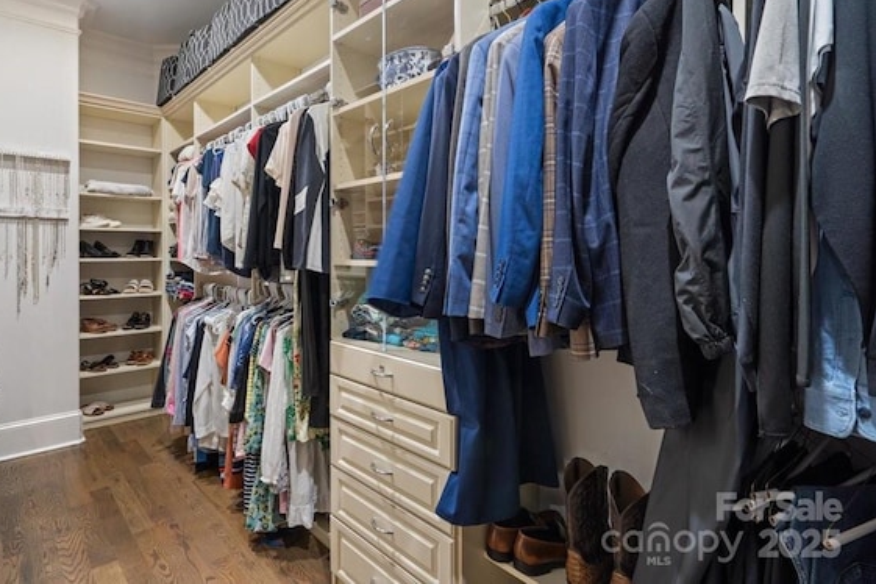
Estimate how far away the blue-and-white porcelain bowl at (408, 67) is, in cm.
150.9
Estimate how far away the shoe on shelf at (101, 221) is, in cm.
343.2
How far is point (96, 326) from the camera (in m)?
3.453
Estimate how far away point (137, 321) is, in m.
3.686
